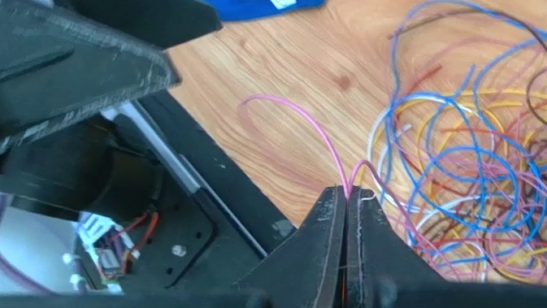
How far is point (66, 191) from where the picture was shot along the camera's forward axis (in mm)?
409

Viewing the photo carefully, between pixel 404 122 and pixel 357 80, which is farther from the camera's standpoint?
pixel 357 80

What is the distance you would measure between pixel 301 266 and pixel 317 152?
0.35m

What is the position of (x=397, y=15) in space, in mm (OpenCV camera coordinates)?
(106, -118, 431)

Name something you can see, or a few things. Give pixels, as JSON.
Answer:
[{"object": "thin pink cable", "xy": [301, 112]}]

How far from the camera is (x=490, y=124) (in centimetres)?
35.3

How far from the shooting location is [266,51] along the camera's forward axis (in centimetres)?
50.2

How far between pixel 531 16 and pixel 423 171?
0.14 meters

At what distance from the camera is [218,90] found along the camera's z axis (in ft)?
1.71

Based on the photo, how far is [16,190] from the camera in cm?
39.7

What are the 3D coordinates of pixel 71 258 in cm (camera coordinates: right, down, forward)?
(-19.2, 10.1, 53.7)

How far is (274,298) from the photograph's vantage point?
0.07 m

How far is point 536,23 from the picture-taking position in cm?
36.0

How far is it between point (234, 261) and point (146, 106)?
0.23 m

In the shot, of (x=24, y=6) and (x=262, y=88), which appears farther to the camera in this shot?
(x=262, y=88)

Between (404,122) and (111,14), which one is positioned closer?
(111,14)

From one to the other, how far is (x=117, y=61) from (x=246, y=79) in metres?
0.31

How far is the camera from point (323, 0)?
0.48m
